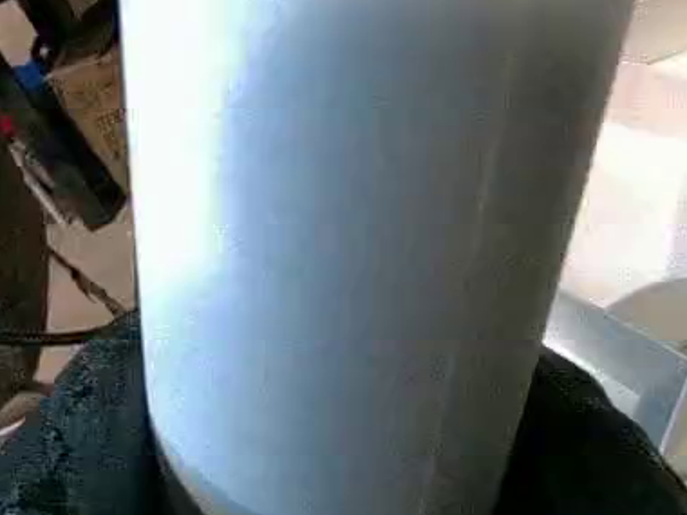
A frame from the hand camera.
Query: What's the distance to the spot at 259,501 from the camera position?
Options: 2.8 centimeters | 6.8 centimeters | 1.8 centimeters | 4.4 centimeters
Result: 6.8 centimeters
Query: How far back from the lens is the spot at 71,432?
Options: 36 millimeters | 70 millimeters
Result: 70 millimeters
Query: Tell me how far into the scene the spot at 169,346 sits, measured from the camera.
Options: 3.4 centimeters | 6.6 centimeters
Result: 6.6 centimeters
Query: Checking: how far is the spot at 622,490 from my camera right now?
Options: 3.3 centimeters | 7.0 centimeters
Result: 7.0 centimeters
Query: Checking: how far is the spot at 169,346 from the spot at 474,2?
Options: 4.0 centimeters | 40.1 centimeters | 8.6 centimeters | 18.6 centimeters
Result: 4.0 centimeters
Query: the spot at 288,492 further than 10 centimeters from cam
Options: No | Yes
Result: No
